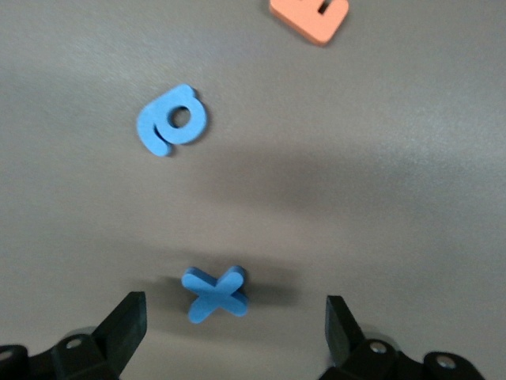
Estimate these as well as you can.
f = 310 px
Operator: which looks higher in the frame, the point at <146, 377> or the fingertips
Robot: the fingertips
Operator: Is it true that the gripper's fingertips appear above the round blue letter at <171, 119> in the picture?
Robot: no
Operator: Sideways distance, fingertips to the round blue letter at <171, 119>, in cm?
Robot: left 3.0 cm
